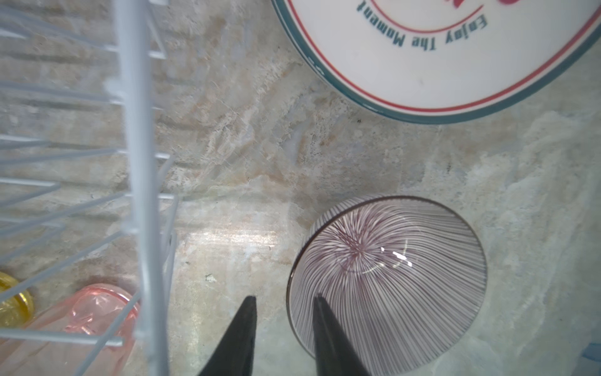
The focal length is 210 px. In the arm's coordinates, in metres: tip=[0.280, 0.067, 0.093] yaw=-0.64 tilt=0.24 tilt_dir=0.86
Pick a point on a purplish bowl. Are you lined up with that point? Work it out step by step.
Purplish bowl: pixel (390, 276)
Going straight down, the gripper lands at: (280, 231)
Offset right in the picture ~ 0.080 m
Offset up in the picture ~ -0.022 m
Picture right, in the arm's axes = (cos(yaw), sin(yaw)) = (cos(-0.64), sin(-0.64)) = (0.802, -0.597)
Picture up, in the arm's axes = (-sin(yaw), cos(yaw)) = (0.597, 0.802)
Move = offset right * picture right + offset up * picture up = 0.080 * (0.802, -0.597) + (-0.022) * (0.597, 0.802) = (0.051, -0.065) m
Goal = tip + move = (0.280, 0.067) + (0.051, -0.065) = (0.331, 0.002) m
Distance to move = sqrt(0.051**2 + (-0.065)**2) = 0.083 m
Lined up (within 0.02 m)? 0.083 >= 0.02, so no
